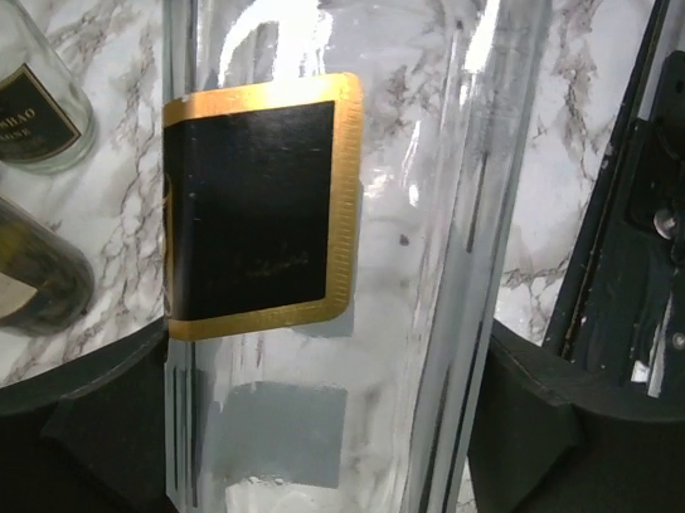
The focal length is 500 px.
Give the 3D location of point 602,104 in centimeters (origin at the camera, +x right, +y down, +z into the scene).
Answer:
(24.2, -14.1, 44.7)

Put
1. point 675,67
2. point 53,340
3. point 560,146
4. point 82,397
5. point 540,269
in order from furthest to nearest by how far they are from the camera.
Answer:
point 675,67
point 560,146
point 540,269
point 53,340
point 82,397

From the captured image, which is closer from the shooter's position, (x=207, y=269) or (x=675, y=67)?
(x=207, y=269)

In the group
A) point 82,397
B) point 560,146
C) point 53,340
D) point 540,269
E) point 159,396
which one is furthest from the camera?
point 560,146

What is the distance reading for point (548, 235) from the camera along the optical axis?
0.402m

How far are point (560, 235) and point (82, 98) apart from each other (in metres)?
0.397

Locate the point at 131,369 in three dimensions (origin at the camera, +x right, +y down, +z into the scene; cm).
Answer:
(-3.8, 2.0, 9.1)

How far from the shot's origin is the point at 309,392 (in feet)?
0.316

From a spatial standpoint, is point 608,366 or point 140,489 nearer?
point 140,489

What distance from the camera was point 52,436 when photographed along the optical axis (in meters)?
0.059

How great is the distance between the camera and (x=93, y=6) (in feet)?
1.495

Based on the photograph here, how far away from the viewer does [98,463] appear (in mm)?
69

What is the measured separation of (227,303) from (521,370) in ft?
0.180

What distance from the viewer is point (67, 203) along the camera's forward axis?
1.288ft

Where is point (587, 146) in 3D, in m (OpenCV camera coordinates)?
(0.219, -0.099, 0.432)

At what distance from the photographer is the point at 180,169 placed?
84 mm

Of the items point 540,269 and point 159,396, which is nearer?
point 159,396

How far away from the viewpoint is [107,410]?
77 mm

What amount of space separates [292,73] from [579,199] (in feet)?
1.293

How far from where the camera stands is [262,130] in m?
0.083

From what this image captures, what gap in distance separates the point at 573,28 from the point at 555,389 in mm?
505

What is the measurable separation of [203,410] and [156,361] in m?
0.014

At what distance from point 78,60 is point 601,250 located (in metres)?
0.481
